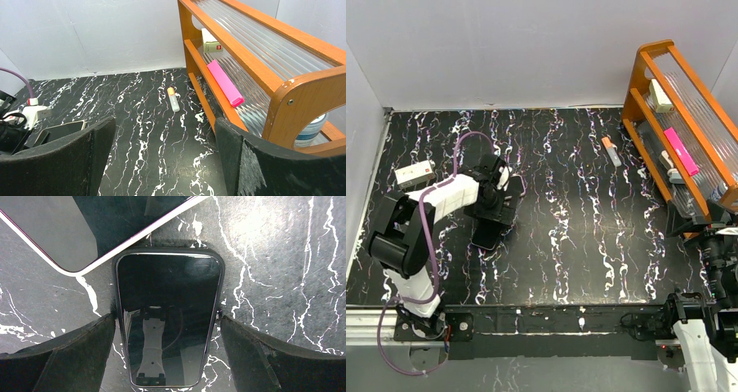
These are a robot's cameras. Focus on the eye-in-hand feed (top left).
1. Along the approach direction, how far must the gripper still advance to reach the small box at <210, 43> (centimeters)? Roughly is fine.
35
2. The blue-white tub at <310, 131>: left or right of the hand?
right
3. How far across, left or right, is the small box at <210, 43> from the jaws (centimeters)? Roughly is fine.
right: 12
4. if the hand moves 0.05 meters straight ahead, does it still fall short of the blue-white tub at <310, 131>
nope
